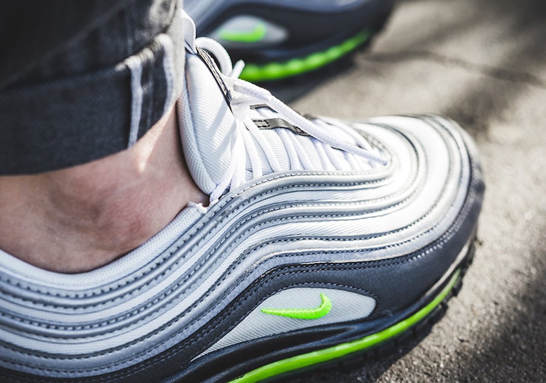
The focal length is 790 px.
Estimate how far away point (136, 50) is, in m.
0.326
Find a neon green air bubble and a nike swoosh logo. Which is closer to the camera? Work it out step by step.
Neon green air bubble: pixel (301, 62), depth ≈ 70.6 cm
Nike swoosh logo: pixel (303, 311), depth ≈ 41.9 cm
Depths: 41.9 < 70.6
Closer: nike swoosh logo
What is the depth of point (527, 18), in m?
0.843
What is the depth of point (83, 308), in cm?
36.3
